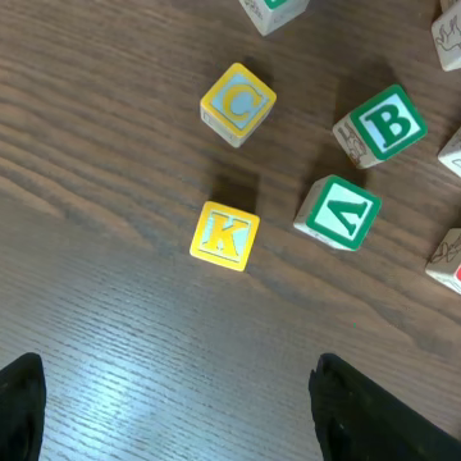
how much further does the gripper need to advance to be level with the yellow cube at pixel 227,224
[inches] I'd say 4.9 in.
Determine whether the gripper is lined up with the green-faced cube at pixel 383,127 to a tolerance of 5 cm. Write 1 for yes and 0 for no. 0
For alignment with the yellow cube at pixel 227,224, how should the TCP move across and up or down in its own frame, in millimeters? Go 28 mm to the right and 20 mm down.
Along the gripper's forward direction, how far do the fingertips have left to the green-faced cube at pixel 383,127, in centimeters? Estimated 14.3 cm.
